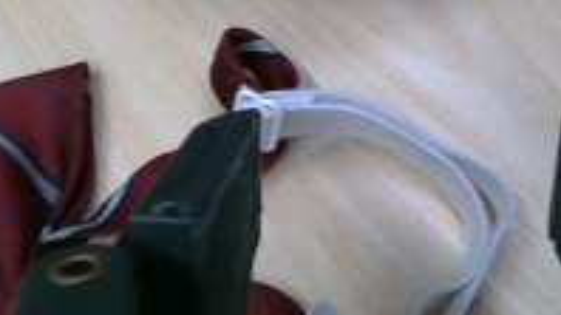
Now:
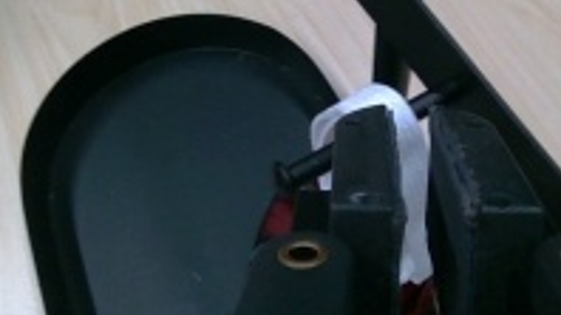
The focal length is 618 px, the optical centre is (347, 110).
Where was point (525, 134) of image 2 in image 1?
on the gripper
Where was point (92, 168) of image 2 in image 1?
out of view
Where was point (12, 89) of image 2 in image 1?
out of view
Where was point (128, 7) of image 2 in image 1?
out of view
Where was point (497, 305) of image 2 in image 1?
on the gripper
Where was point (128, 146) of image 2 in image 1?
out of view
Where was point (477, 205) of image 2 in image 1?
on the gripper
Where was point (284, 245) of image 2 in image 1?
on the gripper
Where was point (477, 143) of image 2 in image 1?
on the gripper
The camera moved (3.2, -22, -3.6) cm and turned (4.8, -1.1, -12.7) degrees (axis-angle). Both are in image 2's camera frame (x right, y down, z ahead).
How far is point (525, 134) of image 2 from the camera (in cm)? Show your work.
In image 1: it moves with the camera, so can't triangulate
Estimated depth ~ 9.3 cm
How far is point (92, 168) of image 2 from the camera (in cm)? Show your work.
In image 1: out of view, so can't triangulate
Estimated depth ~ 31.7 cm
